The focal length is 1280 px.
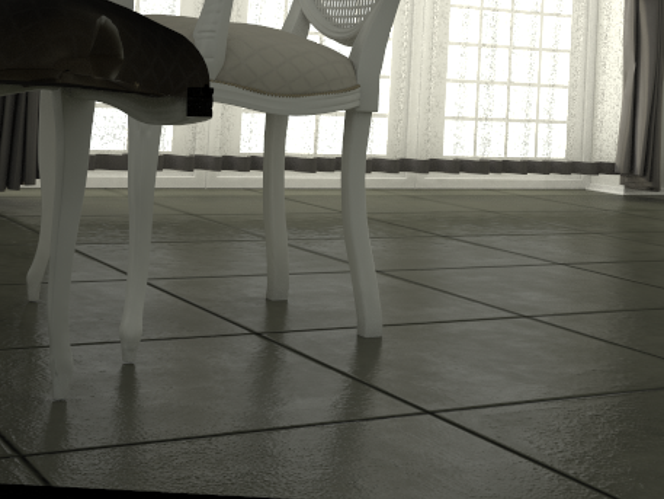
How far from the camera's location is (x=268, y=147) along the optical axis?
8.80 ft

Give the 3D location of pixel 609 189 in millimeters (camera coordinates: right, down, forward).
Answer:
(1313, -275, 6068)

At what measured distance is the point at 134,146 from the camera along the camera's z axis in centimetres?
209

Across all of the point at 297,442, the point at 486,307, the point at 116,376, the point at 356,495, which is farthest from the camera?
the point at 486,307

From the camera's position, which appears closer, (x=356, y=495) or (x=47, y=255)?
(x=356, y=495)

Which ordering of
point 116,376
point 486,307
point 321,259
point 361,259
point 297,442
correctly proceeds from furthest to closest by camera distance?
point 321,259
point 486,307
point 361,259
point 116,376
point 297,442

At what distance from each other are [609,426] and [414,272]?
1397 mm

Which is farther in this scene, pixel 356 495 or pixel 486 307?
pixel 486 307

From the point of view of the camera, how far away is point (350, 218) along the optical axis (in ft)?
7.86

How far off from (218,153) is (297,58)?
268 cm

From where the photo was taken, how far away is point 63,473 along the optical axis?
1.57 m

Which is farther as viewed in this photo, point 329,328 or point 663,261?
point 663,261

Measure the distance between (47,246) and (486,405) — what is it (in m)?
1.04

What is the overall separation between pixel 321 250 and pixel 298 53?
1.35 meters

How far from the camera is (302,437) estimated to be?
5.76 feet

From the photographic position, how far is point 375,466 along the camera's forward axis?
5.39 ft

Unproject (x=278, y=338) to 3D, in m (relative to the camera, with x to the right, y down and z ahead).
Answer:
(-0.10, 0.16, 2.38)

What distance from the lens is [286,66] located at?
87.3 inches

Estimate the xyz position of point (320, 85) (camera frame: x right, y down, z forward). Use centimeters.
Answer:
(-2, -29, 226)

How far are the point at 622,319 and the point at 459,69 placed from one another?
276 centimetres

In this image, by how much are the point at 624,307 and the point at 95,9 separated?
1.59m

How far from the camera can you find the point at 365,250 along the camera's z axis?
241 centimetres

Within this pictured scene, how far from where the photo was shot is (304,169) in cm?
506
